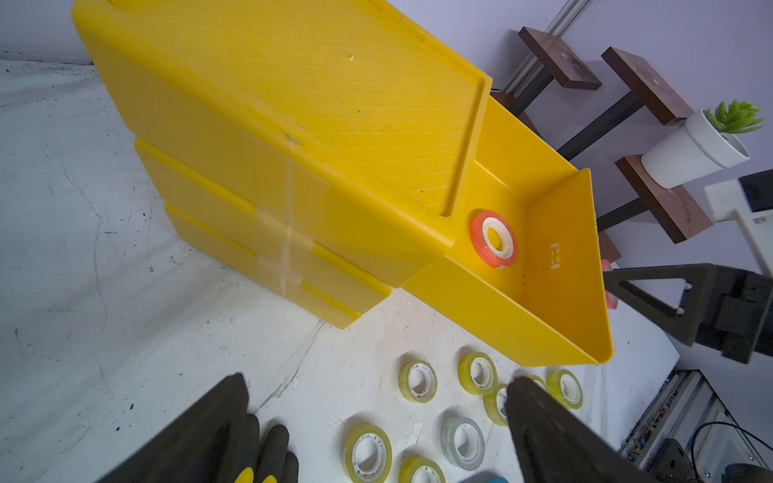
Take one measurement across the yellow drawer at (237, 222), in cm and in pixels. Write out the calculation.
Physical size: about 19.1 cm
Edges: (146, 168), (374, 305)
Size in the image = sqrt((374 - 146)^2 + (305 - 168)^2) = 266 px
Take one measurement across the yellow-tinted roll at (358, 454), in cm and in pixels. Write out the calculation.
Physical size: about 5.1 cm
Edges: (340, 454), (391, 454)
Size in the image = 391 - 340 = 51 px
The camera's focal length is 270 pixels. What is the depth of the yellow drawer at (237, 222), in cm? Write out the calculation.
Distance from the camera = focal length * physical size / size in the image = 270 * 19.1 / 266 = 19.4 cm
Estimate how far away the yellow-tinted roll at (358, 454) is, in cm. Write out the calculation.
Distance from the camera = focal length * physical size / size in the image = 270 * 5.1 / 51 = 27.0 cm
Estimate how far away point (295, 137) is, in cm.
13.0
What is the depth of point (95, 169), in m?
0.300
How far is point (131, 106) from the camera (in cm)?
14.7
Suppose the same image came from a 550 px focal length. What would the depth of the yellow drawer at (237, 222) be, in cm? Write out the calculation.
Distance from the camera = focal length * physical size / size in the image = 550 * 19.1 / 266 = 39.5 cm
